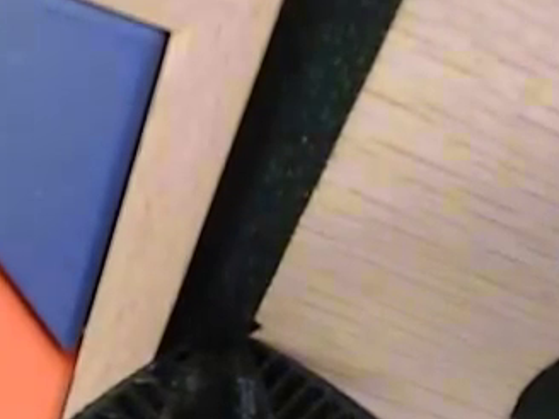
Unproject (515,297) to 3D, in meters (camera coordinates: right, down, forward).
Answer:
(0.034, 0.013, 0.112)

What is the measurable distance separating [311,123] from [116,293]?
35mm

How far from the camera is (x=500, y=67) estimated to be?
0.097 m

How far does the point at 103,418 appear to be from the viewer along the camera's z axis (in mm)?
99

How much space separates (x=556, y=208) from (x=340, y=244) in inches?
1.16

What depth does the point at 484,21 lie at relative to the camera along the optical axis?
94 mm

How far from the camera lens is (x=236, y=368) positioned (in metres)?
0.113

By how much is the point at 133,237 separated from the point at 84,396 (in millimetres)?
34

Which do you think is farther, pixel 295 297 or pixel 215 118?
pixel 295 297

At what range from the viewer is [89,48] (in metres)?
0.088

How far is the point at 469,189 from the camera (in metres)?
0.104

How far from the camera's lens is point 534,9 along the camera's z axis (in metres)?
0.093

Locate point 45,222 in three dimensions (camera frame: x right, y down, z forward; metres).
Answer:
(-0.030, 0.002, 0.100)

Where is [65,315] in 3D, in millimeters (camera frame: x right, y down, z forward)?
(-30, 15, 109)

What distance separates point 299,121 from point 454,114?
2.0 cm

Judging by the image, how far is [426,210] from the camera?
10.6 cm

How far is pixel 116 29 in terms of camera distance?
0.087 m

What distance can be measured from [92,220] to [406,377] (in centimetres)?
5.4

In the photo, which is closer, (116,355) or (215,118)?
(215,118)
